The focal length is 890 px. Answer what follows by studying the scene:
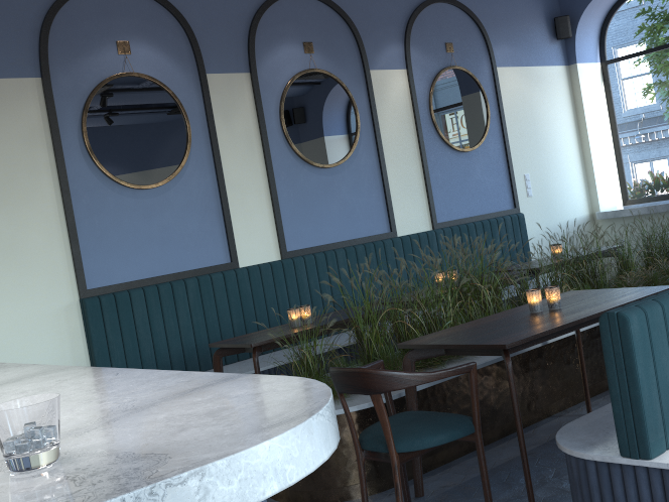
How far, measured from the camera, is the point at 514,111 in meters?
9.31

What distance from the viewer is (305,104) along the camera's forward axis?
7543 mm

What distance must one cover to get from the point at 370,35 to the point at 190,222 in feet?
8.50

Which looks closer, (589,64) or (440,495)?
(440,495)

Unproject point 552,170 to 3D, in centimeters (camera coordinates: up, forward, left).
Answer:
(87, 963, -238)

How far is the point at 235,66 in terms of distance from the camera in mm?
7138

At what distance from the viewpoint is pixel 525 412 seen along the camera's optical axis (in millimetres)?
5249

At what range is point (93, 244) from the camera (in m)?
6.28

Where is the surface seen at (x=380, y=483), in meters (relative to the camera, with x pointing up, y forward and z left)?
(-1.18, 4.55, -0.23)

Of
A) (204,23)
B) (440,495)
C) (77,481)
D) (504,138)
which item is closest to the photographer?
(77,481)

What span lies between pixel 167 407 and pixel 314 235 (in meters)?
5.78

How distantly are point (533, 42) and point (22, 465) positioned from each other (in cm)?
900

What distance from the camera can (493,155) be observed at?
9.03m

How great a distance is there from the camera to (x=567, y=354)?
218 inches

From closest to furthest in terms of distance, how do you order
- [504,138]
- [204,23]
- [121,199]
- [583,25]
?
[121,199], [204,23], [504,138], [583,25]

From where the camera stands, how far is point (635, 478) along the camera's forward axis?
3014 mm

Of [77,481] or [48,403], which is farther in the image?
[48,403]

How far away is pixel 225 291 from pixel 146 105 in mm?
1502

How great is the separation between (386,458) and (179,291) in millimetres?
3184

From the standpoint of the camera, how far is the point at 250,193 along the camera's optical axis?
7.14m

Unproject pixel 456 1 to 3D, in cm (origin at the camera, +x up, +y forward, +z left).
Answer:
(249, 883, -122)

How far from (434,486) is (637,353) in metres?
1.86

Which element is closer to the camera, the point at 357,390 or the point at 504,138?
the point at 357,390
